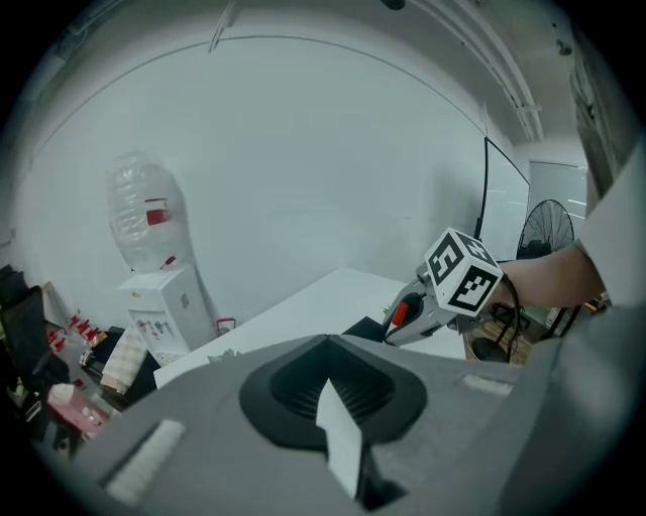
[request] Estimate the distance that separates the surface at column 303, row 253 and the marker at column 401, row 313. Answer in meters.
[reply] 0.615 meters
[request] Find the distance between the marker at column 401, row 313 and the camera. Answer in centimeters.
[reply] 23.0 centimeters
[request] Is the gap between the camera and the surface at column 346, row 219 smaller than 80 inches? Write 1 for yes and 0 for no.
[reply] 1
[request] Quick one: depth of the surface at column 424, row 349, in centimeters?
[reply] 36.4 centimeters
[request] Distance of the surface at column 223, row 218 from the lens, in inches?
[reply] 24.6 inches
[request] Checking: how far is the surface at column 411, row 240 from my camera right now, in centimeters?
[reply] 94.7 centimeters
